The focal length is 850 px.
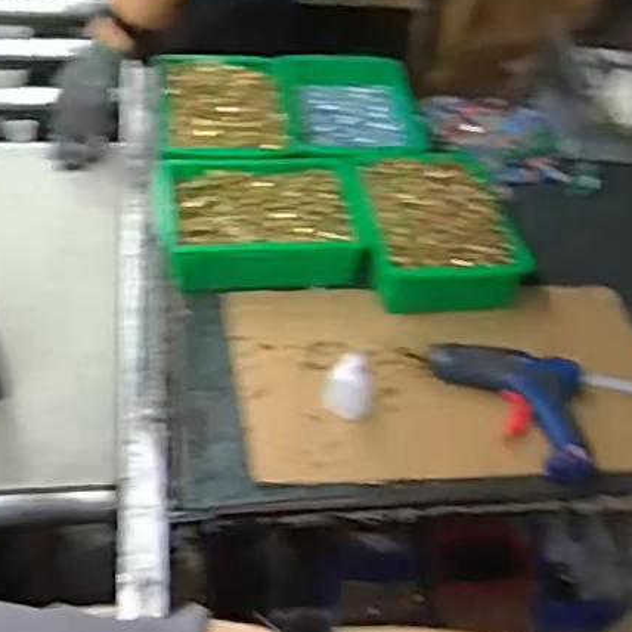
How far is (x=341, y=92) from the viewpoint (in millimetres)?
1367

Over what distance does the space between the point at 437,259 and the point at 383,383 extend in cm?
18.8

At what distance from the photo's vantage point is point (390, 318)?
1.08 metres

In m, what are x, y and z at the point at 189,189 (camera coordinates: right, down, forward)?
(-0.166, -0.164, 1.141)

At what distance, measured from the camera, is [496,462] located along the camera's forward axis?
887 millimetres

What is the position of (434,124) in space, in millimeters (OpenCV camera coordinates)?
(181, -289, 1351)

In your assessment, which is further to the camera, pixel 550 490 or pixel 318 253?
pixel 318 253

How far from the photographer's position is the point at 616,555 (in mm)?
1223

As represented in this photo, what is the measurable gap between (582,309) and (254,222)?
0.43 m

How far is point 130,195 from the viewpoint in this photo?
1.19 meters

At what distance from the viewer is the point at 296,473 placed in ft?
2.88

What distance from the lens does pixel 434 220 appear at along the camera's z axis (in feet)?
3.45

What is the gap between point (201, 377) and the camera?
3.164 ft

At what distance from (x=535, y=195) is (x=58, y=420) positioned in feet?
2.82

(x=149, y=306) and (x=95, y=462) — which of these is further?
(x=149, y=306)

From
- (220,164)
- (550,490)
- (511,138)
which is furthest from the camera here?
(511,138)

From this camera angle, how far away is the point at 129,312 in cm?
104.9

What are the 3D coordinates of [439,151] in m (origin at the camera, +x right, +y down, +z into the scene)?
(0.170, -0.225, 1.218)

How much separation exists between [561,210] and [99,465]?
0.87m

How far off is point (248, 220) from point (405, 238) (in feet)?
0.67

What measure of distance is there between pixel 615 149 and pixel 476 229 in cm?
43.2

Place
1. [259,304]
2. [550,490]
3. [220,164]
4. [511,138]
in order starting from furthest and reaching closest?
[511,138] > [220,164] > [259,304] > [550,490]

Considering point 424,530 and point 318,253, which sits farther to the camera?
point 424,530
